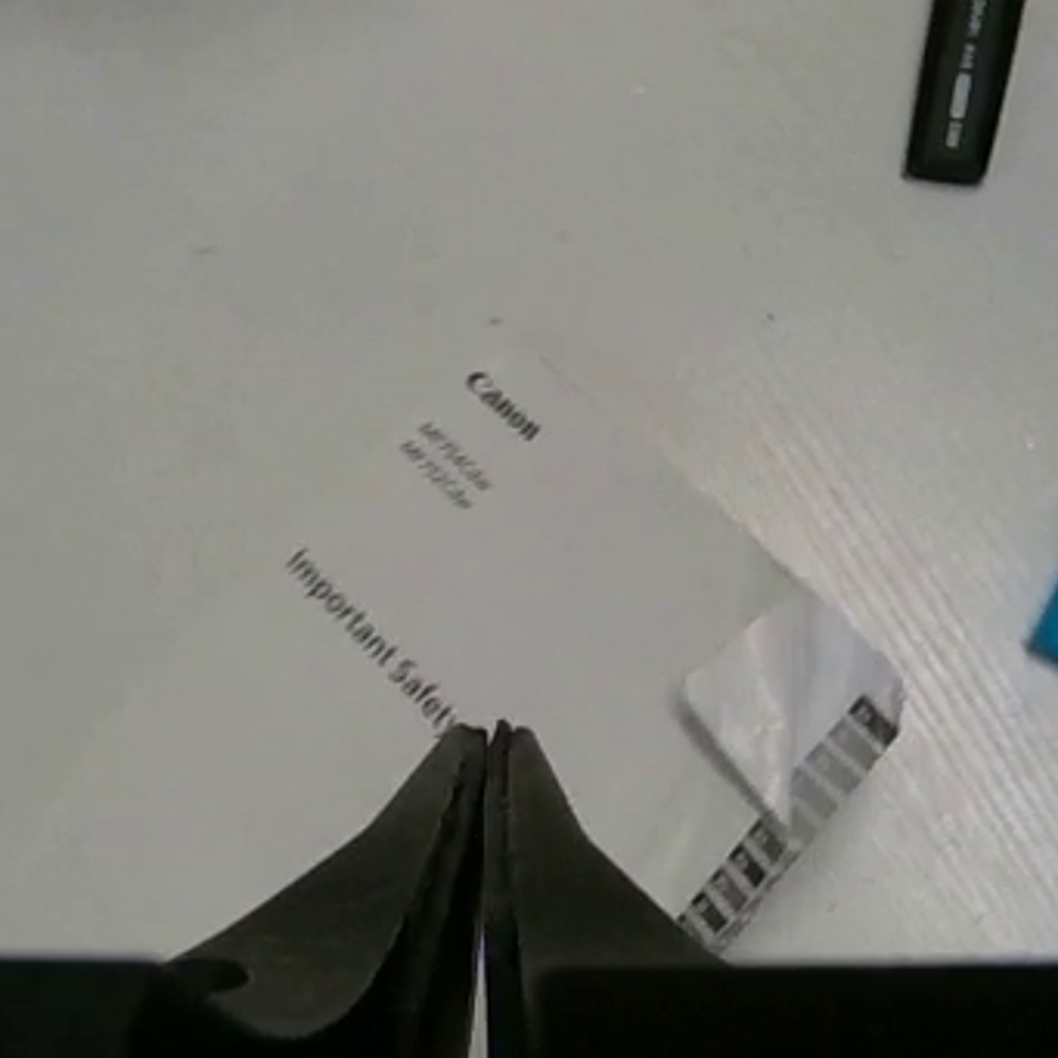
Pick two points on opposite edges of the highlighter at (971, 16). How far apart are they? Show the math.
True size ≈ 2.6 cm
Opposite edges: (931, 8), (1019, 26)
Size in the image = sqrt((1019 - 931)^2 + (26 - 8)^2) = 90 px
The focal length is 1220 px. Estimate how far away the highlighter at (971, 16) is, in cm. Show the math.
Depth = focal length * true size / size in the image = 1220 * 2.6 / 90 = 35.2 cm
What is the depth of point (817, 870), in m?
0.330
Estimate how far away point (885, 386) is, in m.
0.354
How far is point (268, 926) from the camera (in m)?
0.086
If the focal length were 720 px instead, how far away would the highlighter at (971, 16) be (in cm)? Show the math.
Depth = focal length * true size / size in the image = 720 * 2.6 / 90 = 20.8 cm
